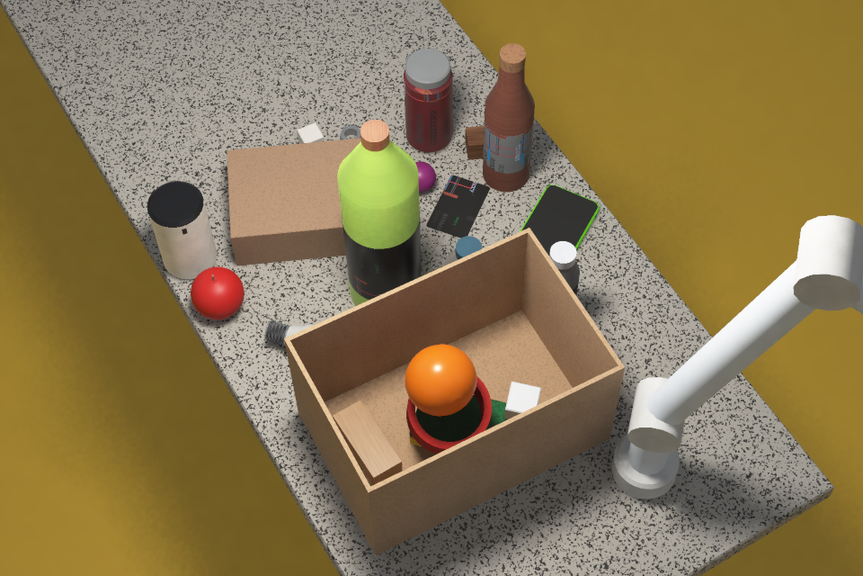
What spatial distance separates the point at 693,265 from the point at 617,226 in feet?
2.833

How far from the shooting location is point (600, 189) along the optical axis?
2741 mm

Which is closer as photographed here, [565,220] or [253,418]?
[253,418]

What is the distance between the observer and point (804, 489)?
163.3 centimetres

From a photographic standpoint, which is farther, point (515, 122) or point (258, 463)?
point (258, 463)

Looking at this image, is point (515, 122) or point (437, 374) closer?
point (437, 374)

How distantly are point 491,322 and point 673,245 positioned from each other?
1010mm

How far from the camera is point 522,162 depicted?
180.8cm

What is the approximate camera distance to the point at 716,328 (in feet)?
8.463

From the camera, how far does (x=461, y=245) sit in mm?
1647

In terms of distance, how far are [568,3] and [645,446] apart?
1640mm

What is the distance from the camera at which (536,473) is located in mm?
1641

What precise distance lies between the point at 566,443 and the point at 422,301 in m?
0.224

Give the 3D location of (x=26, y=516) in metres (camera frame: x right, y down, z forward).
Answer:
(-0.668, 0.376, 2.406)

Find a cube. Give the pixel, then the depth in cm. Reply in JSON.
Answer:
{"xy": [475, 142], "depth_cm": 185.6}

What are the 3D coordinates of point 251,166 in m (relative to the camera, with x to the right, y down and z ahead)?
(-0.222, -0.149, 1.798)

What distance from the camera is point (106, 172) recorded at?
6.149ft

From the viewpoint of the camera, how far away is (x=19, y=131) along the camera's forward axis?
282.8 cm

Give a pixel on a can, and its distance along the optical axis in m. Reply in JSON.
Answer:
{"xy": [182, 229], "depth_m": 1.691}
